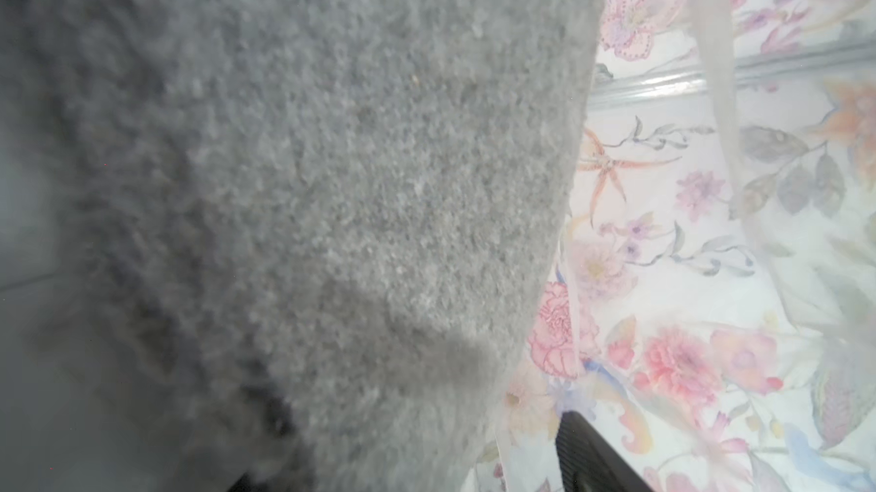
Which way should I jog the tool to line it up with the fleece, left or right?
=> left
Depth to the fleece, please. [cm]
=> around 5.6 cm
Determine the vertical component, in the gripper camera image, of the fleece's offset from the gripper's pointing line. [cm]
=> up 8.8 cm
